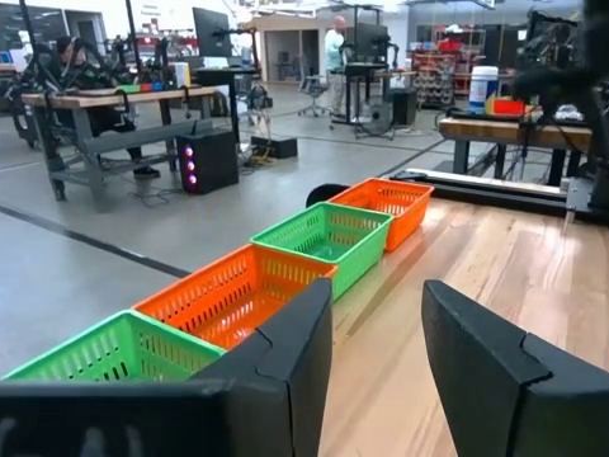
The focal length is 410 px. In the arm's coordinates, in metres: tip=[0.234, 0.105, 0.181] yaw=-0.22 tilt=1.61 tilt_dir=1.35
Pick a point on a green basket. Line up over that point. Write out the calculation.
Green basket: pixel (131, 348)
Where the gripper would land: below the picture
Offset right in the picture ≈ -0.179 m
Offset up in the picture ≈ 0.181 m
Picture right, in the arm's axes = (cos(yaw), sin(yaw)) = (cos(-0.22), sin(-0.22)) = (0.976, -0.218)
Picture up, in the arm's axes = (-sin(yaw), cos(yaw)) = (0.218, 0.976)
Move = offset right · picture right + offset up · picture up = -0.179 · (0.976, -0.218) + 0.181 · (0.218, 0.976) = (-0.135, 0.216) m
New position = tip + move = (0.234, 0.105) + (-0.135, 0.216) = (0.099, 0.321) m
Distance to move = √((-0.135)² + 0.216²) = 0.255 m
Lined up to begin with (within 0.02 m)? 0.255 ≥ 0.02, so no
